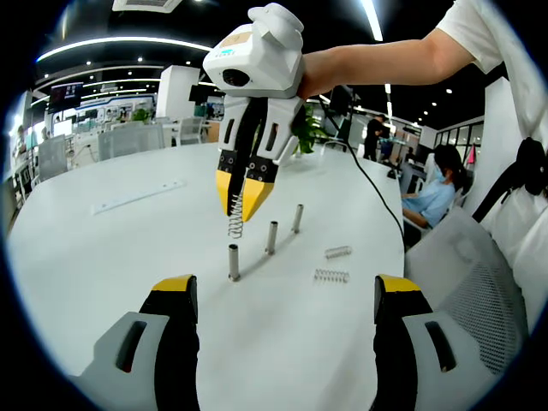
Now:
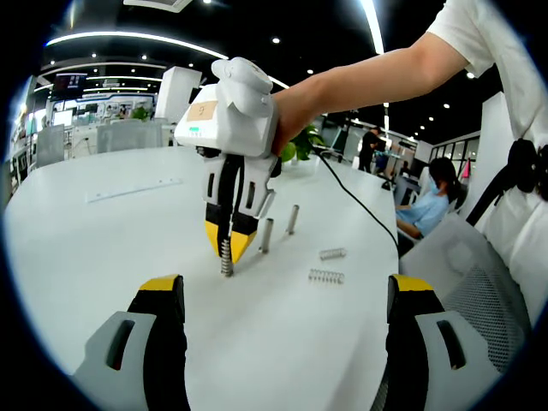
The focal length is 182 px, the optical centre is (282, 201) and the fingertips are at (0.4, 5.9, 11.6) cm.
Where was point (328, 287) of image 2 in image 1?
[333, 287]
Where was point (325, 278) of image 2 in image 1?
[331, 278]
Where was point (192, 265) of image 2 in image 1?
[200, 271]
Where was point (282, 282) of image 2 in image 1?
[288, 284]
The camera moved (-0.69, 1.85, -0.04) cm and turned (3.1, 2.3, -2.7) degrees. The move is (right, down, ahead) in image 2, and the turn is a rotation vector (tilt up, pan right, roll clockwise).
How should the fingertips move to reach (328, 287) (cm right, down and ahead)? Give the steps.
Match in image 1: (333, 287)
Lens distortion: large, but it has little effect on this depth
Corrected for the turn = (333, 287) rotated by (-3.1, -2.3, 2.7) degrees = (322, 301)
Shift in y = 301 - 287 = 14 px
Pixels from centre = 301 - 201 = 100 px
Depth = (focal length · move down - pixels from centre · move ahead) / shift = (182 · 1.85 - 100 · (-0.04)) / 14 = (336.7 - (-4)) / 14 = 340.7 / 14 = 24.3 cm
Right of the camera ≈ 6.9 cm
Down from the camera ≈ 12.8 cm
Offset = (right, down, depth) - fingertips = (6.9, 12.8, 24.3) - (0.4, 5.9, 11.6) = (6.5, 6.9, 12.7) cm
Between the fingers? no
